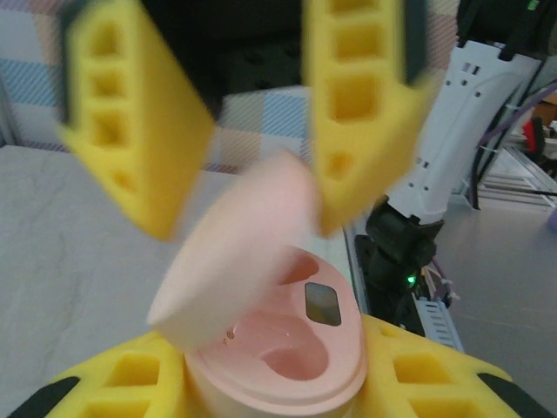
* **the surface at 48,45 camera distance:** 65 centimeters
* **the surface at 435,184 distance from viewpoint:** 38 centimeters
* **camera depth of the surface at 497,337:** 47 centimeters
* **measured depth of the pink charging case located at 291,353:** 7 centimeters
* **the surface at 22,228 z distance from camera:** 53 centimeters
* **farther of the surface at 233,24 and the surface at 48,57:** the surface at 48,57
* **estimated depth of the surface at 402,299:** 49 centimeters
